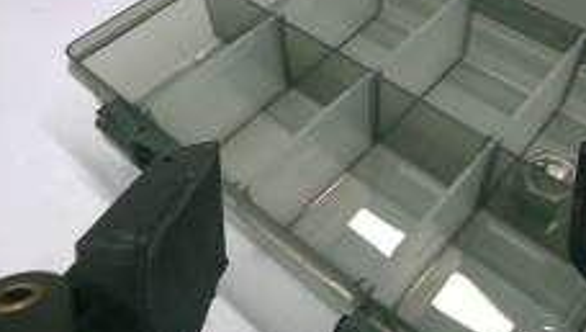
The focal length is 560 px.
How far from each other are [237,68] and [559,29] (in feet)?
0.40

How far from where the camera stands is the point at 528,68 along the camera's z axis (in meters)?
0.24

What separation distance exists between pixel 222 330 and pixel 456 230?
0.282ft

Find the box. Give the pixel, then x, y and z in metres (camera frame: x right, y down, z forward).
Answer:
[371,132], at (0.031, -0.013, 0.214)

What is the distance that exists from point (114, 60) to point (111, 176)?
0.151 ft

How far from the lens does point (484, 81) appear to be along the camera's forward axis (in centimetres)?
23.6

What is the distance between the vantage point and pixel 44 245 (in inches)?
8.55

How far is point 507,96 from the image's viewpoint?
0.753ft

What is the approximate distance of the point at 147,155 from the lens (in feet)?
0.66

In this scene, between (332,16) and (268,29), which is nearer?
(268,29)

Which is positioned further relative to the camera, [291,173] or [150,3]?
[150,3]

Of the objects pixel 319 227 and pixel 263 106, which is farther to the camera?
pixel 263 106

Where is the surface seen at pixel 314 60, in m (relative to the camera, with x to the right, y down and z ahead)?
(0.009, -0.041, 0.215)

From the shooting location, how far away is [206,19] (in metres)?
0.26

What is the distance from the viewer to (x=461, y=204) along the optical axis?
6.92 inches

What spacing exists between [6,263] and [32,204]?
0.03 meters

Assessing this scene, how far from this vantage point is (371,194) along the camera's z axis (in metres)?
0.21

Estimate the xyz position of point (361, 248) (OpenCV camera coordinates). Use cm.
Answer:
(2.5, 2.9, 19.8)
